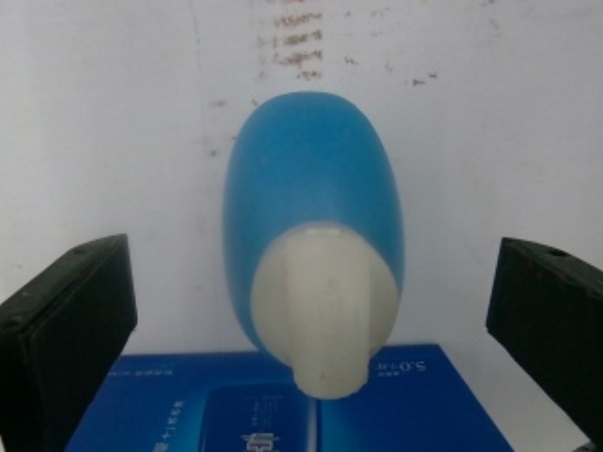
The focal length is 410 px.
Give the range difference of the spot at pixel (159, 119) relative to the spot at pixel (259, 424). (Unit: millimetres) Leave out the unit.
40
Give an estimate of the distance between the spot at pixel (460, 202) and the spot at pixel (358, 85). (Unit: millimetres) Leave out the unit.
104
how far away is the spot at pixel (358, 85) from the camera in this shot
(Unit: millimetres) Leave out the unit.
265
what depth is the spot at pixel (543, 268) at
(Unit: millimetres) Leave out the unit.
83
Distance of the spot at pixel (483, 228) from the lens? (Unit: millimetres) Leave out the unit.
290
